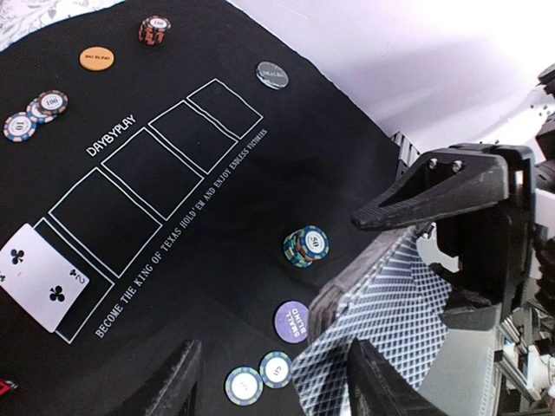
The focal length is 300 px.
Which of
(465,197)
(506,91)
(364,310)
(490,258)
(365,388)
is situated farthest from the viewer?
(506,91)

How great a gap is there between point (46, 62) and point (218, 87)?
25.2 cm

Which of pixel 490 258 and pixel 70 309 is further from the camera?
pixel 70 309

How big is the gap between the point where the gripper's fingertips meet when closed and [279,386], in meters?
0.219

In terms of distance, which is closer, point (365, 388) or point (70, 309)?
point (365, 388)

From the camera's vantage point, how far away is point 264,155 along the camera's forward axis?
1.292ft

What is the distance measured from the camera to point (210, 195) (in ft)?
1.066

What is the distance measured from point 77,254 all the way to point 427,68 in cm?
69.4

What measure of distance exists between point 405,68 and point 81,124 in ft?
2.033

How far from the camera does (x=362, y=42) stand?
0.567 meters

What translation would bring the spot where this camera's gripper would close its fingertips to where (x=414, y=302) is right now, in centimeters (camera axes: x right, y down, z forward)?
(6.3, -0.7, 2.6)

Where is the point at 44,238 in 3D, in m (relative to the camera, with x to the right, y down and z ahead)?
(-0.210, 0.031, 0.212)

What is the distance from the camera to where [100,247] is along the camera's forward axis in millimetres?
239

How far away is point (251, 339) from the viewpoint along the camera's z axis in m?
0.276

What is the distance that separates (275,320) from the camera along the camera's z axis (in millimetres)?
298

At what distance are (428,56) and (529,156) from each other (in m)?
0.543

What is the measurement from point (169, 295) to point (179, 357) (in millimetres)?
196

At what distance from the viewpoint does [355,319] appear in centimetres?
9.1

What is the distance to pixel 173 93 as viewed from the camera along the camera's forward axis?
1.177ft

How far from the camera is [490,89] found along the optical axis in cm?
50.5

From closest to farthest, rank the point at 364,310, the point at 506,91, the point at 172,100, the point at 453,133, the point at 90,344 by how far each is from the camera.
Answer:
the point at 364,310
the point at 90,344
the point at 172,100
the point at 506,91
the point at 453,133

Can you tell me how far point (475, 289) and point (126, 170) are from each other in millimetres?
322

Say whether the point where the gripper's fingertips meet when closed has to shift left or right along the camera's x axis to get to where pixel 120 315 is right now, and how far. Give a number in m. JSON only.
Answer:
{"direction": "left", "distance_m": 0.137}

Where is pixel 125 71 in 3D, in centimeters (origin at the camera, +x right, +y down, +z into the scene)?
(-20.0, -17.7, 33.3)

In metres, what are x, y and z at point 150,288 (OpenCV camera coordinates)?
(-0.115, 0.077, 0.249)

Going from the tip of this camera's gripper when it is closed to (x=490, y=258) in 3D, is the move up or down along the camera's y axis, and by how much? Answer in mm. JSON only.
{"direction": "up", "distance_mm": 21}

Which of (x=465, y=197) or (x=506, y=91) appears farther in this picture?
(x=506, y=91)
